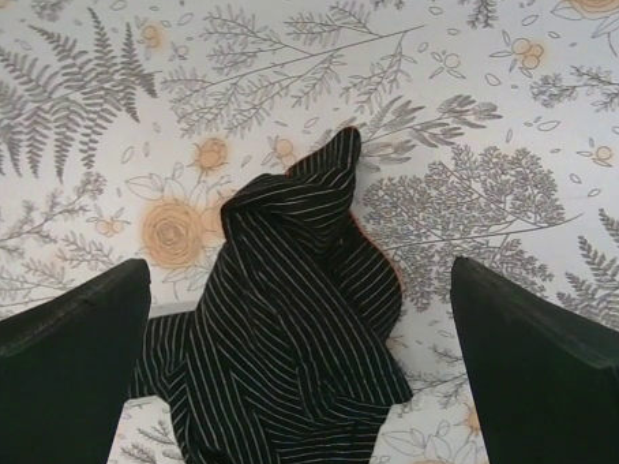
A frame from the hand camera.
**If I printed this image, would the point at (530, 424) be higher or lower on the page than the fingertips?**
lower

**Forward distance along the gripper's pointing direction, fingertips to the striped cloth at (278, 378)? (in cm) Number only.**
2.9

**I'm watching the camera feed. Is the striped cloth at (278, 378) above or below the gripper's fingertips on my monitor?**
below

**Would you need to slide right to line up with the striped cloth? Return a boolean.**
false

